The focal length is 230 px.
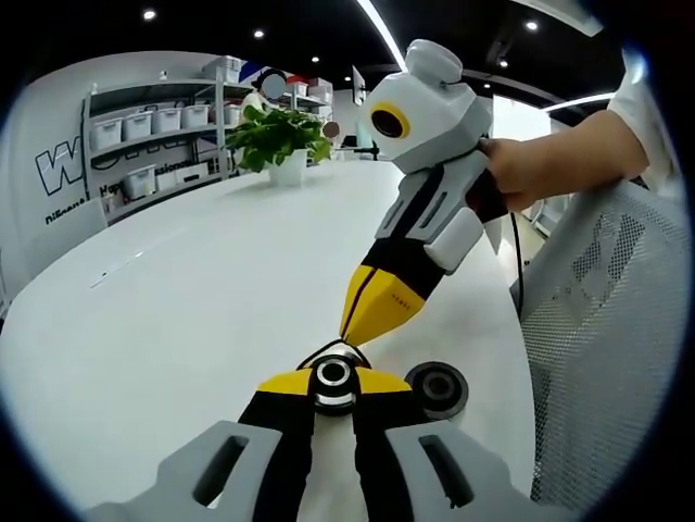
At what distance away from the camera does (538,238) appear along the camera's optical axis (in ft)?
8.331

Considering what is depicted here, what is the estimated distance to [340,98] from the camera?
4.668 m

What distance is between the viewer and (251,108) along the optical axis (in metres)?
0.600

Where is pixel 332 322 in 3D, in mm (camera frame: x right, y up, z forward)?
(-9, -48, 190)

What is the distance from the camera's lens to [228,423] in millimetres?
53

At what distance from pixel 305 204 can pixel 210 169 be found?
2556 millimetres

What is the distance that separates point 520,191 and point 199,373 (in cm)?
27.9

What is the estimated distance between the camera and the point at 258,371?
143 millimetres

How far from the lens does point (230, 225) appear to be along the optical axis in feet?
1.348

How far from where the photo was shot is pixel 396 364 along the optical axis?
0.494ft

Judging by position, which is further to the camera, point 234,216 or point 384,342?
point 234,216

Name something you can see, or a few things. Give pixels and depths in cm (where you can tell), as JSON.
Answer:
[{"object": "thin black rubber ring", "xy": [316, 352]}, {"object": "small metal wheel", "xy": [333, 375], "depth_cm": 12.6}]

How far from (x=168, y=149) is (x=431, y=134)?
9.612ft

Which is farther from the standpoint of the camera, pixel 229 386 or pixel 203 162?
pixel 203 162

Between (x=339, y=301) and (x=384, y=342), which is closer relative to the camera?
(x=384, y=342)

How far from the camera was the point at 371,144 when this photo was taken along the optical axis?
1.904 m

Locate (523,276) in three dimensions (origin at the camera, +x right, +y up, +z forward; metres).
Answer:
(0.215, -0.014, 0.212)

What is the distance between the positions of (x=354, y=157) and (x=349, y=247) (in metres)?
1.945
